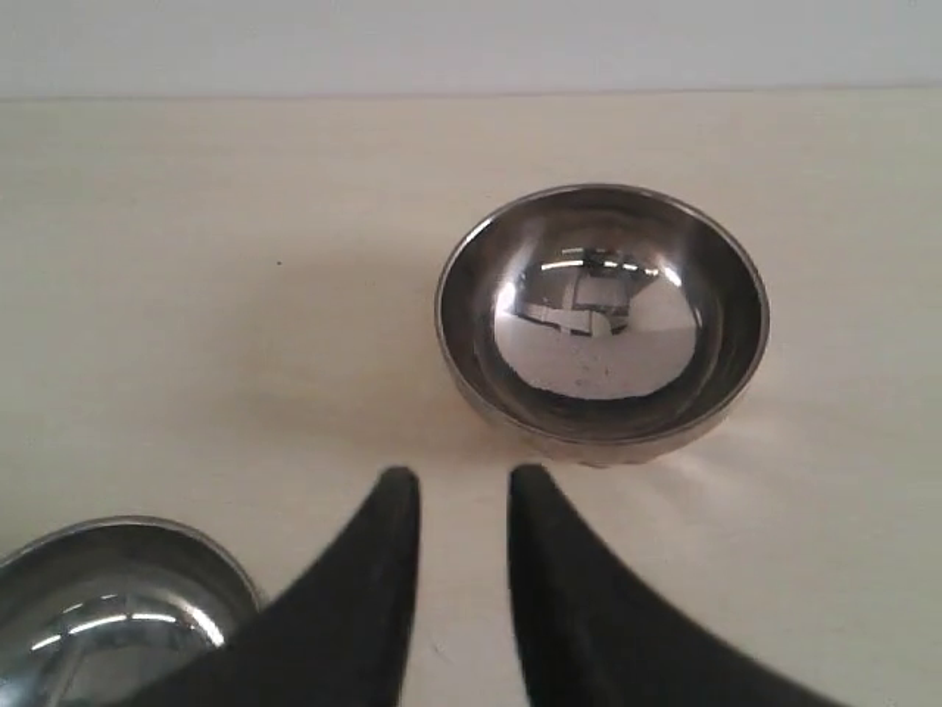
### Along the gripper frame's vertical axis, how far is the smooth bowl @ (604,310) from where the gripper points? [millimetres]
38 down

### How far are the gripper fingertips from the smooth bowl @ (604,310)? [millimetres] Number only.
223

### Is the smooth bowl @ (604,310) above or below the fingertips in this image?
above

